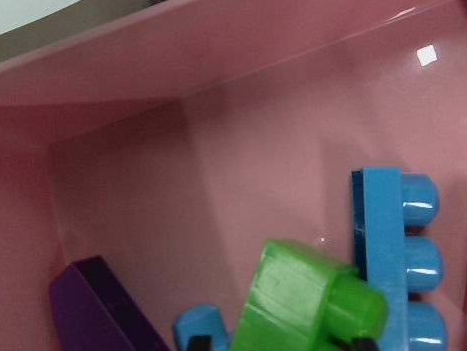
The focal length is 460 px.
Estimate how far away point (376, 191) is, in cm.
22.7
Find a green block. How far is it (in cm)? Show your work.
Position in the image: (309, 303)
Opposite edges: (248, 295), (381, 295)
Span in pixels = 381 - 248 = 133 px
Actual span: about 5.6 cm
Distance = focal length * actual span / span in pixels = 460 * 5.6 / 133 = 19.4 cm
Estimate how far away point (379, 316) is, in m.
0.189
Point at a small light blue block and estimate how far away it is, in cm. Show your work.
Position in the image: (201, 320)
Opposite edges: (173, 327), (225, 327)
Span in pixels = 225 - 173 = 52 px
Actual span: about 2.8 cm
Distance = focal length * actual span / span in pixels = 460 * 2.8 / 52 = 24.8 cm
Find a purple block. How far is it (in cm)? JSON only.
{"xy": [97, 316], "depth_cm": 23.9}
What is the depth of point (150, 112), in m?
0.291
